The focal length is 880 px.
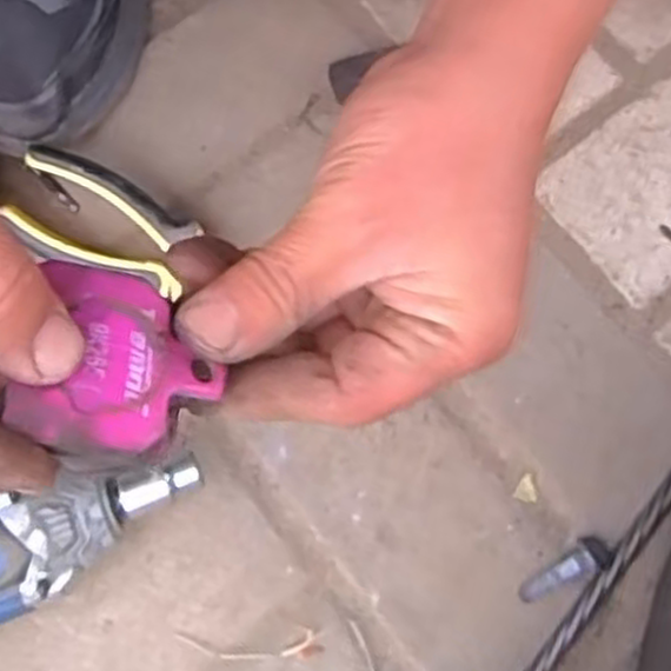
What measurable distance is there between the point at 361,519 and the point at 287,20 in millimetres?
278

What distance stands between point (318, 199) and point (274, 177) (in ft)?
0.844

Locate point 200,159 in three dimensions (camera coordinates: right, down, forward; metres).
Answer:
(-0.076, -0.099, 0.479)

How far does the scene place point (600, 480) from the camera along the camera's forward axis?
0.476m

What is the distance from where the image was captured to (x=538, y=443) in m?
0.476

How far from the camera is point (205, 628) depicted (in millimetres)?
453

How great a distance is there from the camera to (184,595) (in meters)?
0.454

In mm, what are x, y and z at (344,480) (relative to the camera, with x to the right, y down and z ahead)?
(2, 70, 467)

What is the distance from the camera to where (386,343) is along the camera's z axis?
236 mm

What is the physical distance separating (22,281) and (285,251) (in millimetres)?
70

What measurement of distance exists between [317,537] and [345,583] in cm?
2.5

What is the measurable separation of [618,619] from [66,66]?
38.3cm

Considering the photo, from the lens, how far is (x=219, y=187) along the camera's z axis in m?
0.477

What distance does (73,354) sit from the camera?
0.205 metres

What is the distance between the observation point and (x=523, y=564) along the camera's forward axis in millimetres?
467

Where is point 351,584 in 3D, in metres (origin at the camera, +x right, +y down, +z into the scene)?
(0.005, 0.117, 0.460)

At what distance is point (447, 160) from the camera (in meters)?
0.227
